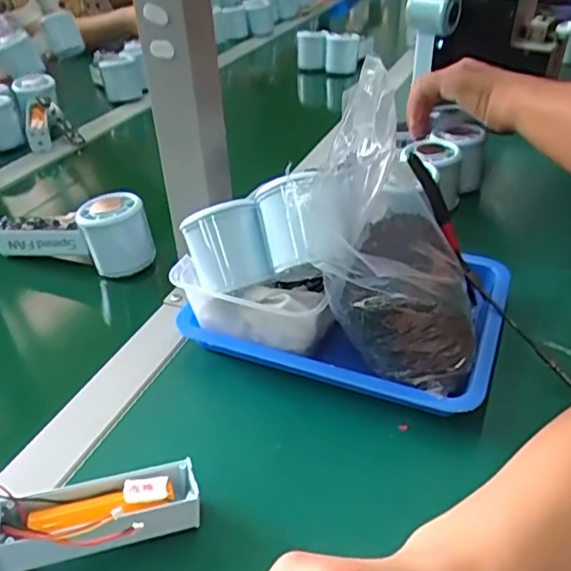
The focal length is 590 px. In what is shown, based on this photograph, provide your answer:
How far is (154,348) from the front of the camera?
489mm

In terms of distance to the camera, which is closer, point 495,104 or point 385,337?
point 385,337

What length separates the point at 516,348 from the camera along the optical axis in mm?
390

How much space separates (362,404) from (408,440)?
37 mm

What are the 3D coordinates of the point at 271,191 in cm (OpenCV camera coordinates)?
(-0.9, -5.9, 36.5)

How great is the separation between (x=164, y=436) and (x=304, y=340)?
11.5 cm

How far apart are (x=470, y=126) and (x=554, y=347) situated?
259 millimetres

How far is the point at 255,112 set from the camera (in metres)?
1.620

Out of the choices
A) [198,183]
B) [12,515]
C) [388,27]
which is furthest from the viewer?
[388,27]

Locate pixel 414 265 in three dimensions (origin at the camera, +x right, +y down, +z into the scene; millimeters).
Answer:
(82, -12, 370)

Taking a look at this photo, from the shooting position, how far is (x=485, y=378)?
1.199 ft

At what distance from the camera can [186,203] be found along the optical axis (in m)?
0.446

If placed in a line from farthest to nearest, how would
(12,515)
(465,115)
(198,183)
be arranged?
(465,115)
(198,183)
(12,515)

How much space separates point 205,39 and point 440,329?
25.1 centimetres

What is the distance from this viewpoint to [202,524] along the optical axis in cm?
31.8

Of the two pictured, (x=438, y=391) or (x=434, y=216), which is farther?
(x=434, y=216)

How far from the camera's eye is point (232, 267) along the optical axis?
39.1 cm

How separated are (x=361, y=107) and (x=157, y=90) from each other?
15.1 centimetres

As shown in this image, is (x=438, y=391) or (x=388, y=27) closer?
(x=438, y=391)

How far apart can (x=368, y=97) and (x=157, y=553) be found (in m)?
0.271

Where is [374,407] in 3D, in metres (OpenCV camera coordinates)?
(0.057, 0.078, 0.377)

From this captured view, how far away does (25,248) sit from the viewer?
538 mm

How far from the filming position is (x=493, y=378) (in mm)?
365
